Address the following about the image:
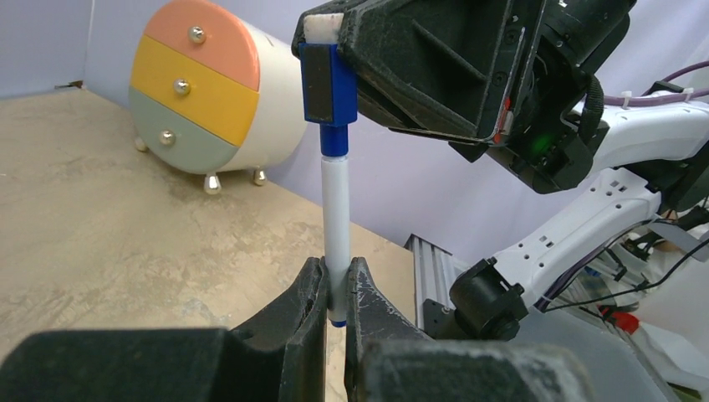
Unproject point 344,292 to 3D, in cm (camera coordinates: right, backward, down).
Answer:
(-0.5, -12.7, 3.1)

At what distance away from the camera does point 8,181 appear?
16.43 inches

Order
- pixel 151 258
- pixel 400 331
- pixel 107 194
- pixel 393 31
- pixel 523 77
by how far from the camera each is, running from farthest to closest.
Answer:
1. pixel 107 194
2. pixel 151 258
3. pixel 523 77
4. pixel 393 31
5. pixel 400 331

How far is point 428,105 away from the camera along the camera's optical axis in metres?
0.127

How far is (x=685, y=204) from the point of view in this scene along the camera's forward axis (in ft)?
1.321

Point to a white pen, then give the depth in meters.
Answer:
[337,218], 0.121 meters

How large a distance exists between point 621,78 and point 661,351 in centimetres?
216.8

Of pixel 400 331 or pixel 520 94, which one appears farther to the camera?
pixel 520 94

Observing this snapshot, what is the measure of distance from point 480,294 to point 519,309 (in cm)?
4.8

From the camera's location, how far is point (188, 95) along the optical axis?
1.666ft

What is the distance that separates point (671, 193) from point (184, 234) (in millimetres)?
588

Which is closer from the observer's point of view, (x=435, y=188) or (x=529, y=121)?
(x=529, y=121)

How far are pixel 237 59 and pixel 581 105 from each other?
40.8 centimetres

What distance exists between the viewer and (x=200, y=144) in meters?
0.515

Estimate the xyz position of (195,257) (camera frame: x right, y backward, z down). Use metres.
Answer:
(-0.208, -0.453, 0.067)

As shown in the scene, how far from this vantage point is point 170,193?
0.531 metres

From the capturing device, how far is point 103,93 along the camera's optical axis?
700 mm

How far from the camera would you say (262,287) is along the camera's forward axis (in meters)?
0.462
